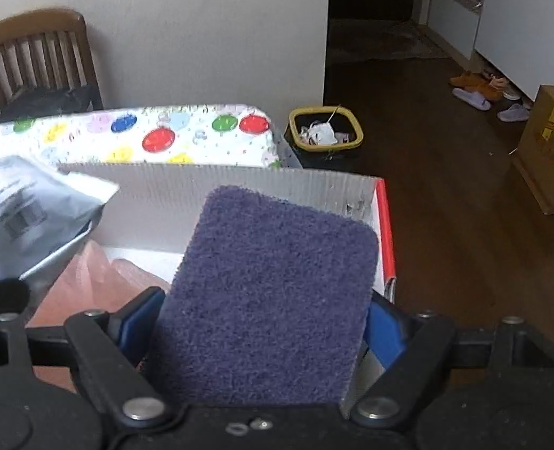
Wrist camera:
Operator: Along the viewing direction, how far away is the point at (261, 337)?
Robot: 0.117 m
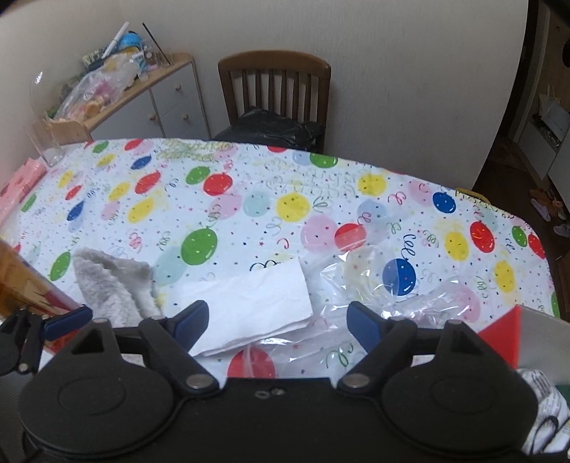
Operator: Along the viewing direction, how far away is the point at (418, 150)?
Robot: 0.948 m
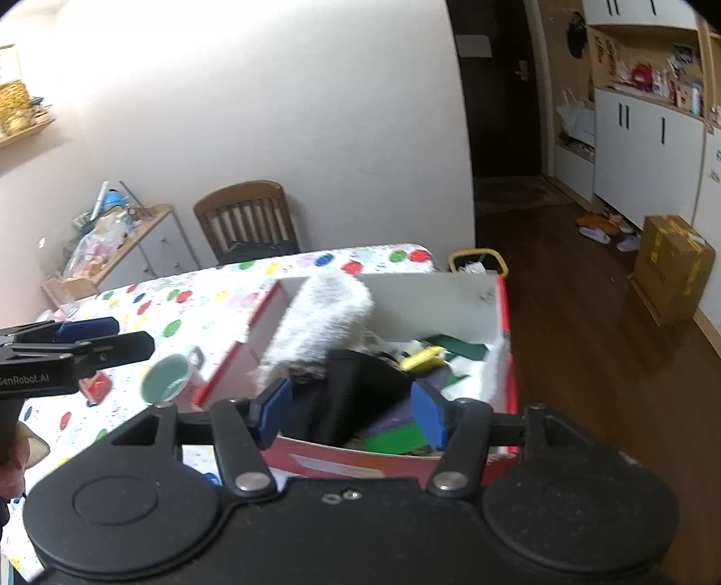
Operator: Along the viewing direction, how far away is the point at (425, 408)?
Robot: 0.105 m
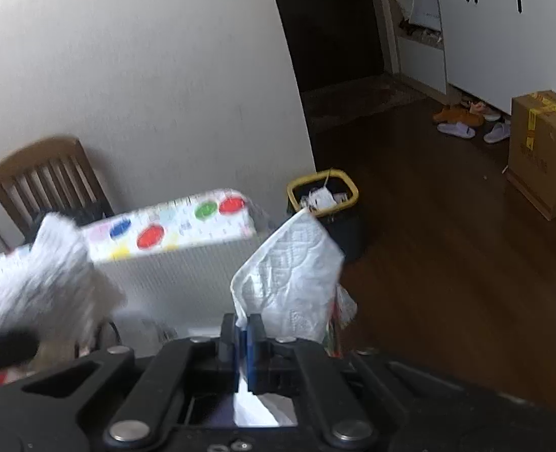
Operator: Along the viewing direction, how far away is the point at (201, 298)?
Robot: 0.337 m
